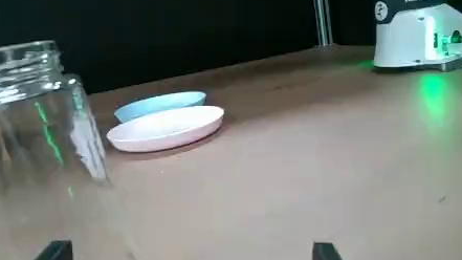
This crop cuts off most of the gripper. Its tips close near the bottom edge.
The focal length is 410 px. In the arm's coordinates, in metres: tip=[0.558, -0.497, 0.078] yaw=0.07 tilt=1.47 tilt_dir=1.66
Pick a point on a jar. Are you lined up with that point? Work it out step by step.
Jar: pixel (16, 173)
Where the gripper would land, going straight down: below the image
Error right in the image ≈ -0.061 m
Error up in the image ≈ 0.003 m
Image right, in the arm's axes = (cos(yaw), sin(yaw)) = (cos(0.07), sin(0.07)) = (0.998, 0.070)
Image up, in the arm's axes = (-sin(yaw), cos(yaw)) = (-0.070, 0.998)
Move = error right · image right + error up · image up = -0.061 · (0.998, 0.070) + 0.003 · (-0.070, 0.998) = (-0.061, -0.001) m
Goal = tip + move = (0.558, -0.497) + (-0.061, -0.001) = (0.497, -0.498) m
Distance to move = √((-0.061)² + (-0.001)²) = 0.061 m
Lined up (within 0.02 m)? 0.061 ≥ 0.02, so no
